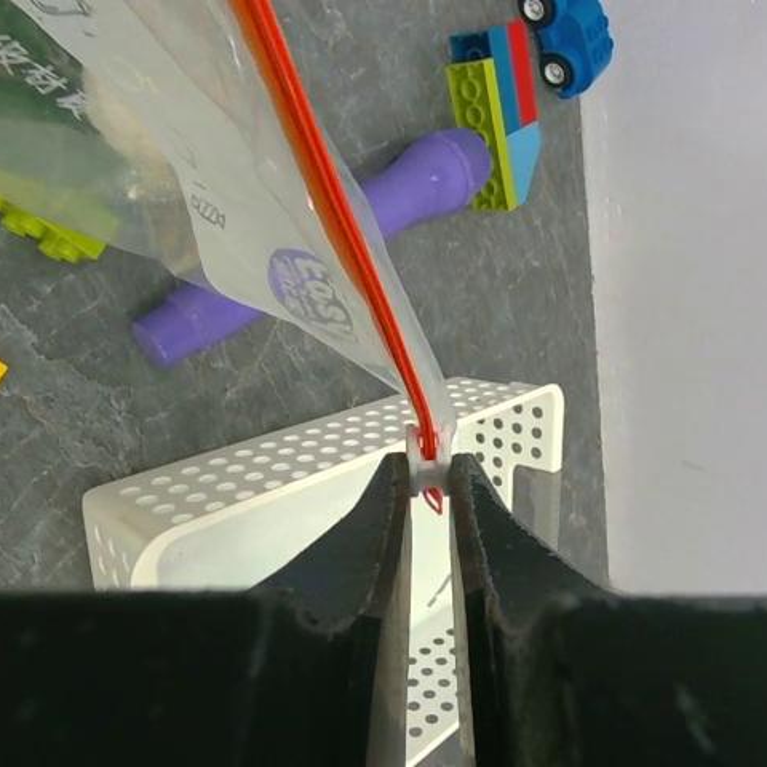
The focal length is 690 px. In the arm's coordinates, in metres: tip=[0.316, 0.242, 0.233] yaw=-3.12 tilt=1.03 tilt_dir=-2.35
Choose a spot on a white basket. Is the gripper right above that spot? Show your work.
White basket: at (245, 504)
Where the gripper would land: (33, 342)
Offset right in the image ≈ 0.042 m
Offset up in the image ≈ -0.063 m
Image right, in the arm's axes = (cos(yaw), sin(yaw)) = (cos(-3.12), sin(-3.12)) = (-1.000, -0.022)
Image up, in the arm's axes = (-sin(yaw), cos(yaw)) = (0.022, -1.000)
Move = offset right × image right + offset up × image up = 0.042 × (-1.000, -0.022) + (-0.063) × (0.022, -1.000) = (-0.043, 0.062) m
New position = tip + move = (0.316, 0.242) + (-0.043, 0.062) = (0.273, 0.304) m
Distance to move = √((-0.043)² + 0.062²) = 0.075 m
Lined up (within 0.02 m)? 0.075 ≥ 0.02, so no
